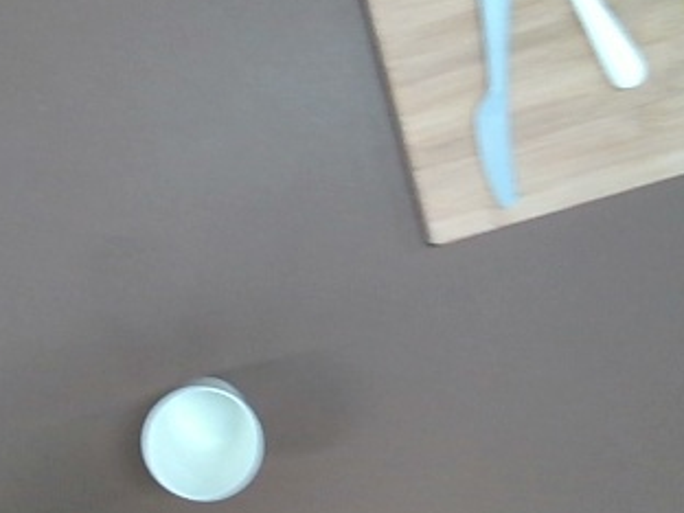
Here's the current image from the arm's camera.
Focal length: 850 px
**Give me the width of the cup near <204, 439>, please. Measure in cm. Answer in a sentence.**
The cup near <204, 439> measures 7.9 cm across.

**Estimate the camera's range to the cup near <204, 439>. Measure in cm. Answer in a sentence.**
The cup near <204, 439> sits 57.2 cm from the camera.

